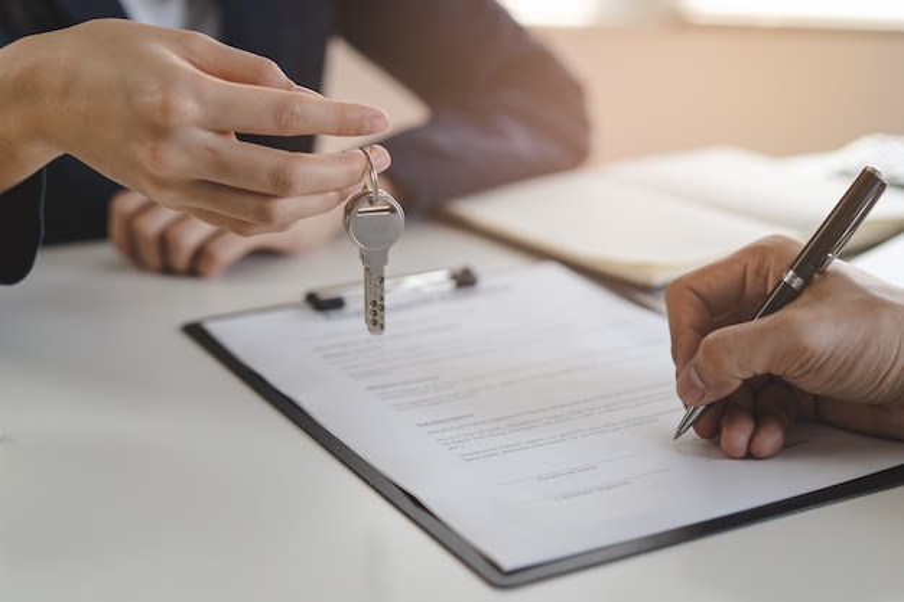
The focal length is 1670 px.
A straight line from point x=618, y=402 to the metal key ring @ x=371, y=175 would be 14.6 centimetres long.
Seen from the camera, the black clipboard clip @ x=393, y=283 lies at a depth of 86.1 centimetres.
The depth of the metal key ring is 65.6 centimetres.
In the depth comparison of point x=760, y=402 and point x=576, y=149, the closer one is point x=760, y=402.
